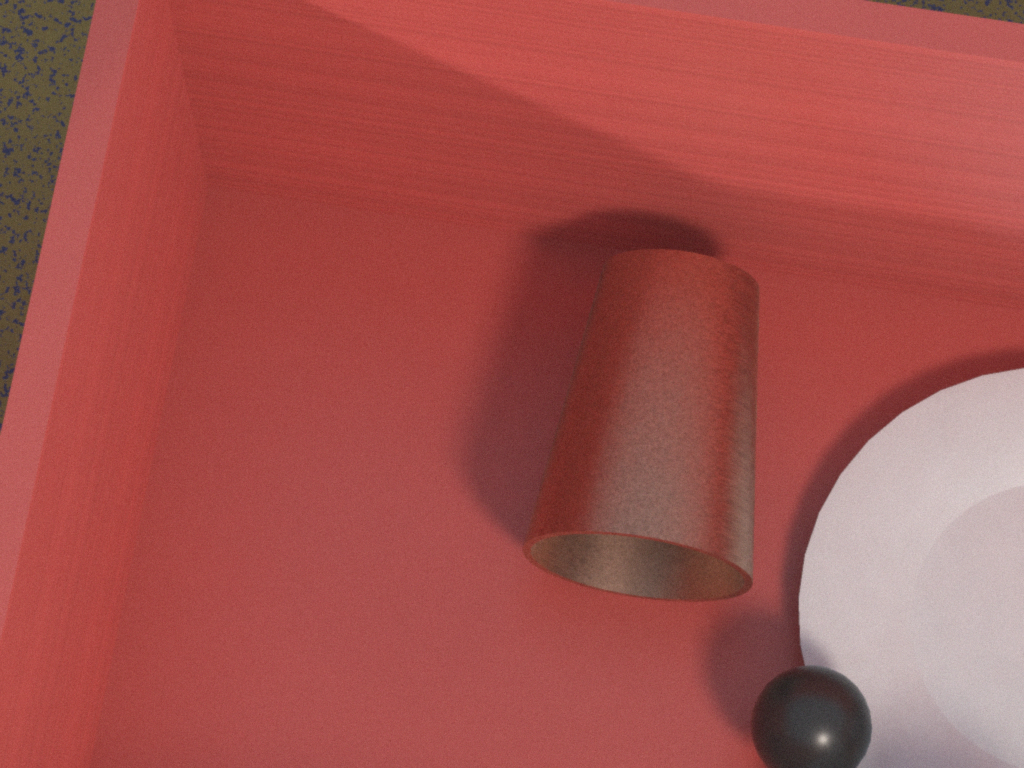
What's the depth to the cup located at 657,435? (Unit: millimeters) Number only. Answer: 1119
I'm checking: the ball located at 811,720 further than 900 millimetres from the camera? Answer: yes
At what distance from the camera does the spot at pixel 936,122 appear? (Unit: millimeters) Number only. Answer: 1067
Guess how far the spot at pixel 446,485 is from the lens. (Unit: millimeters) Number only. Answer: 1194
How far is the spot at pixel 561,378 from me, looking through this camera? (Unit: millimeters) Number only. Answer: 1208
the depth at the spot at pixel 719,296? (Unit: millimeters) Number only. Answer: 1146
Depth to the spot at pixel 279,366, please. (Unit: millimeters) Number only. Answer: 1208
